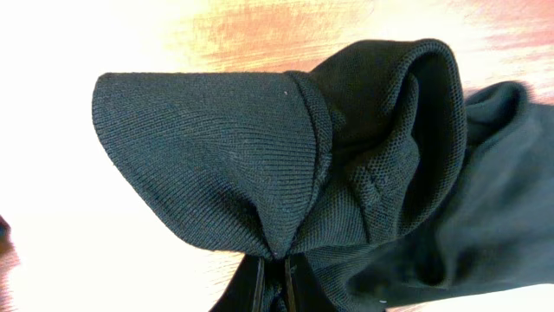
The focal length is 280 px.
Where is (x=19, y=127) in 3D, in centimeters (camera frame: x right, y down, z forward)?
(-15.3, -1.7, 16.5)

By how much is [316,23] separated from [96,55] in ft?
0.481

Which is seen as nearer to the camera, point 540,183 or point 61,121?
point 61,121

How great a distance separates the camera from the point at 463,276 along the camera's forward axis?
0.234 metres

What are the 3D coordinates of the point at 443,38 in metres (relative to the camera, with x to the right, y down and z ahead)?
(0.137, -0.097, 0.229)

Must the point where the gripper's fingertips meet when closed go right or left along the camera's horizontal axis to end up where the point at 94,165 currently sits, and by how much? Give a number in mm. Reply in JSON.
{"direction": "left", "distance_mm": 115}

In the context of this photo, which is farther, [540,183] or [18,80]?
[540,183]

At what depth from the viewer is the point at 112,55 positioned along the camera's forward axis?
0.567 ft

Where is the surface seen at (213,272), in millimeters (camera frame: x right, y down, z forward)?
(-46, 83, 200)

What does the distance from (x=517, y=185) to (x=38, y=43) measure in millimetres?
371

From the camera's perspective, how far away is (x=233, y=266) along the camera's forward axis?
0.203 metres

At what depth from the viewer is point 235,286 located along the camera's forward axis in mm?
65

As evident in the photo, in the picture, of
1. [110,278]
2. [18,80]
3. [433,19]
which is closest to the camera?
[18,80]

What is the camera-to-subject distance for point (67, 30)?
16.6 centimetres

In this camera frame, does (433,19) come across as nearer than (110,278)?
No

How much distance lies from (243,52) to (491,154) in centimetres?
21.7

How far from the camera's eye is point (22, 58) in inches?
6.39

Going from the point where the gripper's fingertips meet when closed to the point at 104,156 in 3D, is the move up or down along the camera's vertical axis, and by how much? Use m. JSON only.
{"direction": "up", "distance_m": 0.034}

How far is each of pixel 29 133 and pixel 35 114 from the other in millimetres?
12

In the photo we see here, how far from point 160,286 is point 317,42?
20.4 centimetres

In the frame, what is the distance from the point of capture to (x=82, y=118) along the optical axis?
0.172 metres

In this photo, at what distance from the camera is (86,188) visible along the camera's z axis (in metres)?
0.176

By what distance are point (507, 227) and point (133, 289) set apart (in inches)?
12.00

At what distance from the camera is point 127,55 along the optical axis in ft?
0.574

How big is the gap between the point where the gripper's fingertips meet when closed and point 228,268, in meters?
0.122

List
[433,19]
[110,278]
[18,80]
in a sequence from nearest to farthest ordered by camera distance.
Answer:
1. [18,80]
2. [110,278]
3. [433,19]

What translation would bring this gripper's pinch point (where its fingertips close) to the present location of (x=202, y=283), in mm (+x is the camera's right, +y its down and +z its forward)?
(-52, 57, 104)
